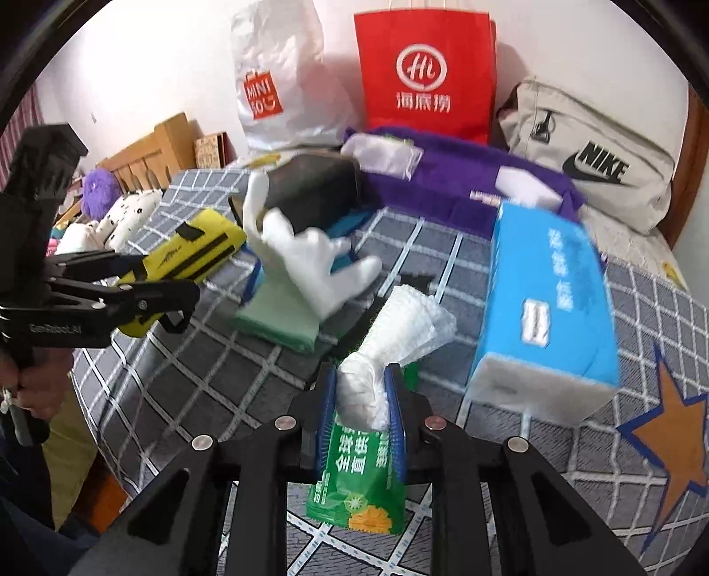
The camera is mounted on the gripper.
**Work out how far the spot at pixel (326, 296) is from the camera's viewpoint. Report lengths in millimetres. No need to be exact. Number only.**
187

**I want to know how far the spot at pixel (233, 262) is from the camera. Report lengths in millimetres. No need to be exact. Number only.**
258

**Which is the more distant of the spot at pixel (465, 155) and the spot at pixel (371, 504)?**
spot at pixel (465, 155)

